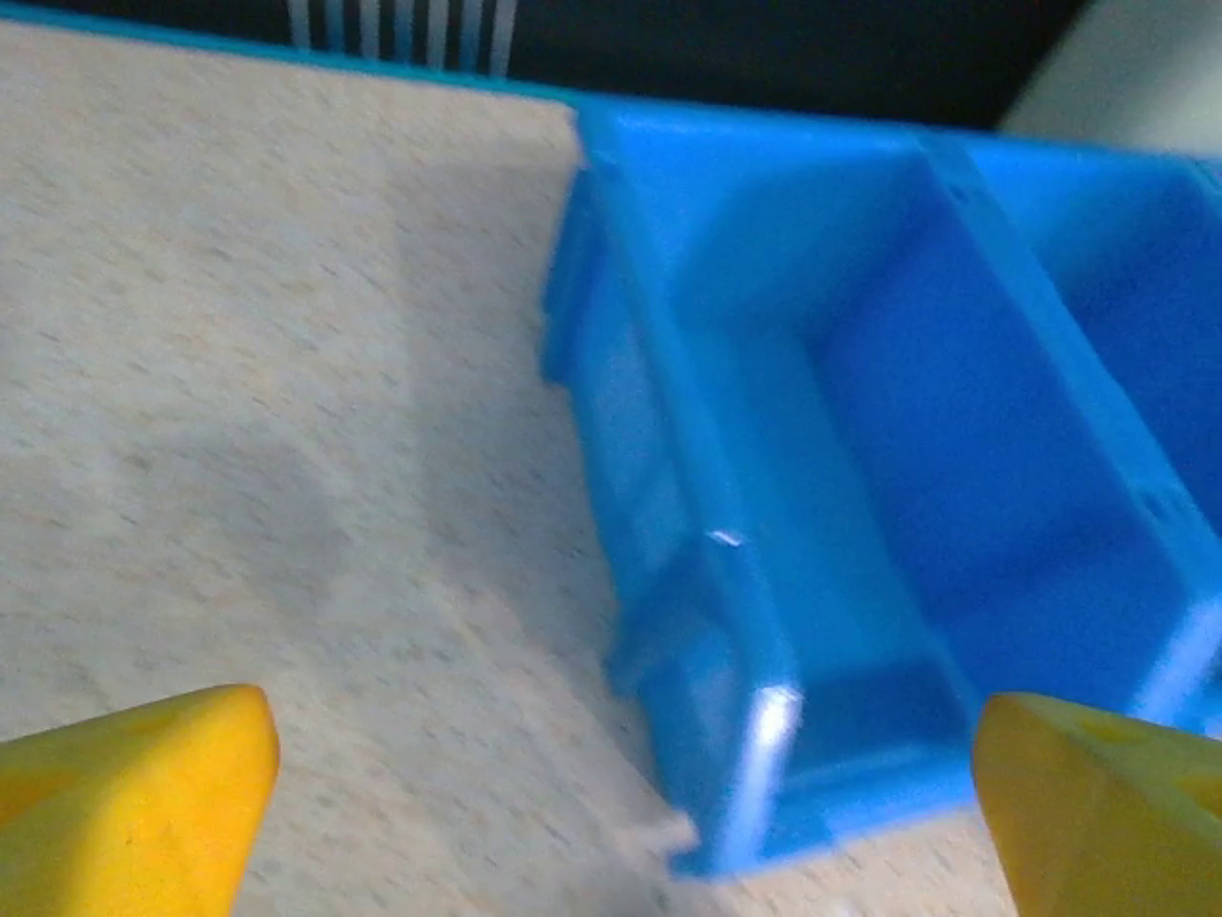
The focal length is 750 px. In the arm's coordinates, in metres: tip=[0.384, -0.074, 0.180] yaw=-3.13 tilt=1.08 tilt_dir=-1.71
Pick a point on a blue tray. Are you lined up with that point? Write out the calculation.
Blue tray: pixel (884, 371)
Going straight down, the gripper lands at: (475, 856)
Offset right in the image ≈ 0.155 m
Offset up in the image ≈ 0.193 m
Image right, in the arm's axes = (cos(yaw), sin(yaw)) = (cos(-3.13), sin(-3.13)) = (-1.000, -0.012)
Image up, in the arm's axes = (-sin(yaw), cos(yaw)) = (0.012, -1.000)
Move = offset right * image right + offset up * image up = 0.155 * (-1.000, -0.012) + 0.193 * (0.012, -1.000) = (-0.153, -0.195) m
New position = tip + move = (0.384, -0.074) + (-0.153, -0.195) = (0.231, -0.269) m
Distance to move = sqrt((-0.153)^2 + (-0.195)^2) = 0.248 m
Lined up (within 0.02 m)? 0.248 >= 0.02, so no
